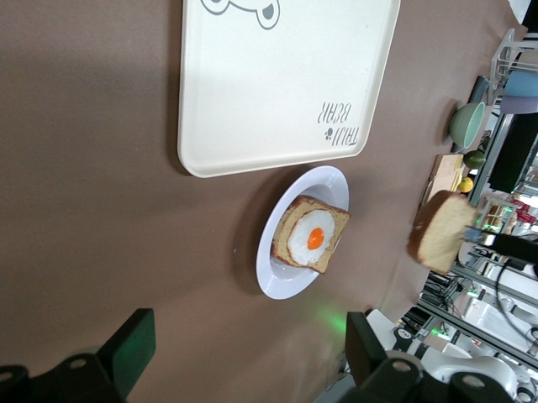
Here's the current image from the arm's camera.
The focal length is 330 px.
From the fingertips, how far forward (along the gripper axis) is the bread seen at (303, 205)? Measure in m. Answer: 0.314 m
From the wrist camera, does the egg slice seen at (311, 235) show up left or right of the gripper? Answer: right
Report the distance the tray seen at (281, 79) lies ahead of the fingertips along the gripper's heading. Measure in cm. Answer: 24.0 cm
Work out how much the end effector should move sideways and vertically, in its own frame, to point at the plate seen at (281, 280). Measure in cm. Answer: 2.4 cm right, 8.3 cm down
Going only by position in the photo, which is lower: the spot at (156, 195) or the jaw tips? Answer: the jaw tips
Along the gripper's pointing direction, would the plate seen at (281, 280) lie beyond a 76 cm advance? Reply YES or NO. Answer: NO
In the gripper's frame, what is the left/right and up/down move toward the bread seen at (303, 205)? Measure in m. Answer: 0.056 m right, 0.035 m up
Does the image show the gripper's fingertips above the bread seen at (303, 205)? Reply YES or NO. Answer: NO
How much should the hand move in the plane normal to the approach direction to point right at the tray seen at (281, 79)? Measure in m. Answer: 0.021 m right, 0.192 m up
